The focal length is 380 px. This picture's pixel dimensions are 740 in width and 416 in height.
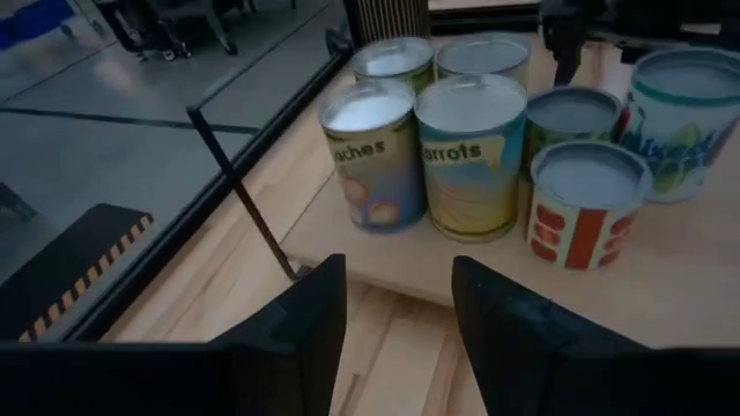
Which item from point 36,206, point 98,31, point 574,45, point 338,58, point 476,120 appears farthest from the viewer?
point 98,31

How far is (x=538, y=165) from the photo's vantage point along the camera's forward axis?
0.240m

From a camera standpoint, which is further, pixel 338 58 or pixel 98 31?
pixel 98 31

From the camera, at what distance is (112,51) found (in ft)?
13.776

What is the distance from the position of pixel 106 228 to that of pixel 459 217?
2090 mm

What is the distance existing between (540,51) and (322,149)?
14.18 inches

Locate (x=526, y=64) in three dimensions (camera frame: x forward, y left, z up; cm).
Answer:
(25.8, -10.7, 10.3)

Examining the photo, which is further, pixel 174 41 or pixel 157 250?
pixel 174 41

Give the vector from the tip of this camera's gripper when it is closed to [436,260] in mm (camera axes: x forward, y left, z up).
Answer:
(168, -37, -17)

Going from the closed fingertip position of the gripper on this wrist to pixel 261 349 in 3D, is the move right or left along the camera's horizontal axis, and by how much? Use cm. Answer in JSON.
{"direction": "left", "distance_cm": 2.7}

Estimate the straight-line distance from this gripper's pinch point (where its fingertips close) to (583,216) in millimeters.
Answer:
152

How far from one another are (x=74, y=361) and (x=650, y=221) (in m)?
0.323

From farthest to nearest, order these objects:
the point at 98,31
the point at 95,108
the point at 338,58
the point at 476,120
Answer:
the point at 98,31 > the point at 95,108 > the point at 338,58 > the point at 476,120

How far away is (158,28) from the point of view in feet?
11.315

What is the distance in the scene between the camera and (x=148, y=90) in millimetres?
3305

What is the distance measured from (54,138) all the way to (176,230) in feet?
11.907

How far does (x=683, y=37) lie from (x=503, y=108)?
0.845ft

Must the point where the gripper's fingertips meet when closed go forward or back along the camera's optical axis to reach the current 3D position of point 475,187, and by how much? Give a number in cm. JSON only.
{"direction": "forward", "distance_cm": 13.0}

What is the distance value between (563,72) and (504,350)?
39.2 cm

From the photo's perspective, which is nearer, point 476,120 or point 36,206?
point 476,120

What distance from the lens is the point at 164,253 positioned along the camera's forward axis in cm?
38.7

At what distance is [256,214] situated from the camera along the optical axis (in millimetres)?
286

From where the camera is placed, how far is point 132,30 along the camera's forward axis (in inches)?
137.40

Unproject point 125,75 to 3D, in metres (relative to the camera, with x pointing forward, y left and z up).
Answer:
(3.709, 2.477, 1.369)

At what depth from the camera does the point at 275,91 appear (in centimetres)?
280.3

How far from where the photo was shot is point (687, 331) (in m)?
0.210

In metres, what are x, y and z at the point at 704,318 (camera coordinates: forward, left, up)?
(0.213, -0.191, -0.061)
